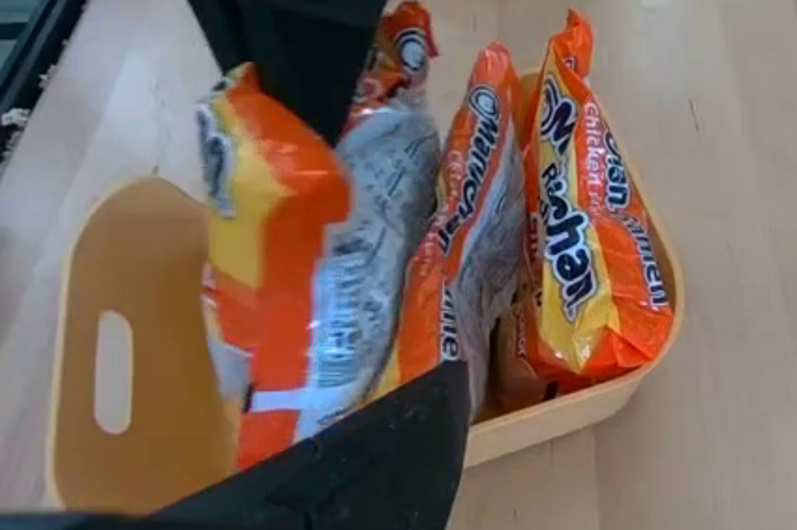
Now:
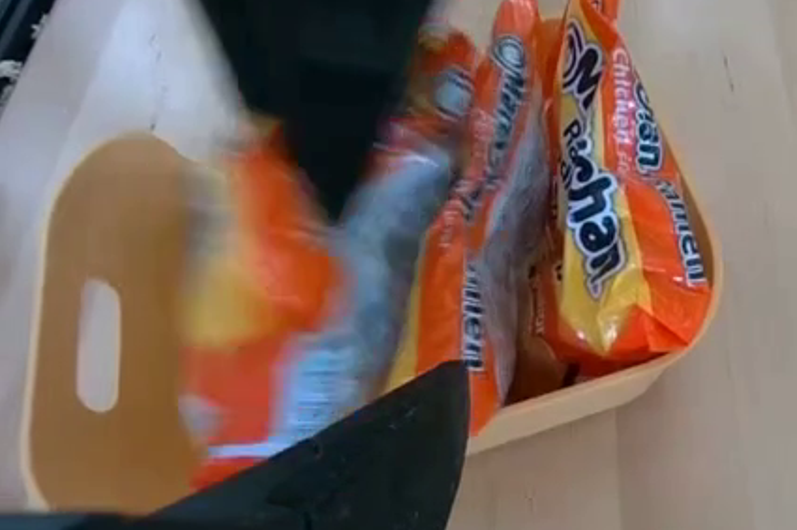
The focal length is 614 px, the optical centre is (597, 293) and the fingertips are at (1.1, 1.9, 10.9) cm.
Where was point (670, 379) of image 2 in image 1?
[642, 394]
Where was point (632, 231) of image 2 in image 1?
[603, 261]
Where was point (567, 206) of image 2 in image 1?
[545, 241]
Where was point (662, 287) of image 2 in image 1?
[629, 310]
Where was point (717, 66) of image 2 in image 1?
[682, 111]
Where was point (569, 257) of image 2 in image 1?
[547, 285]
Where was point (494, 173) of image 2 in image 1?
[468, 208]
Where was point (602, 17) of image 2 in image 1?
[575, 75]
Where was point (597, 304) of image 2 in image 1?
[572, 326]
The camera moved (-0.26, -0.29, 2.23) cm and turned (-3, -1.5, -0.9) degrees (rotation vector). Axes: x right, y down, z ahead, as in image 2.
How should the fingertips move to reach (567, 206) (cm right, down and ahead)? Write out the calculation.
Match in image 1: (545, 241)
Lens distortion: small
With the camera's turn undone = (545, 241) rotated by (3, 1.5, 0.9) degrees = (562, 208)
Shift in x = 562 − 567 = -5 px, too small to triangulate
Depth ≈ 17.6 cm
Right of the camera = (x − centre x) × depth ÷ focal length = (567 − 597) × 17.6 ÷ 614 = -0.9 cm
Down from the camera = (y − centre y) × depth ÷ focal length = (206 − 293) × 17.6 ÷ 614 = -2.5 cm
From the fingertips = (right, down, depth) − fingertips = (-0.9, -2.5, 17.6) − (1.1, 1.9, 10.9) = (-2.0, -4.4, 6.7) cm
If I closed now, would that point be between the fingertips? no
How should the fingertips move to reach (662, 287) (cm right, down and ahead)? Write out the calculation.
Match in image 1: (629, 310)
Lens distortion: small
With the camera's turn undone = (629, 310) rotated by (3, 1.5, 0.9) degrees = (645, 278)
Shift in x = 645 − 662 = -17 px
Pixels from centre = 645 − 597 = 48 px
Depth = (focal length × move right − pixels from centre × move ahead) ÷ shift = (614 × (-0.26) − 48 × 2.23) ÷ (-17) = (-159.64 − 107.04) ÷ (-17) = -266.68 ÷ (-17) = 15.7 cm
Right of the camera = (x − centre x) × depth ÷ focal length = (662 − 597) × 15.7 ÷ 614 = 1.7 cm
Down from the camera = (y − centre y) × depth ÷ focal length = (287 − 293) × 15.7 ÷ 614 = -0.2 cm
From the fingertips = (right, down, depth) − fingertips = (1.7, -0.2, 15.7) − (1.1, 1.9, 10.9) = (0.6, -2.1, 4.8) cm
If I closed now, would that point be between the fingertips? no
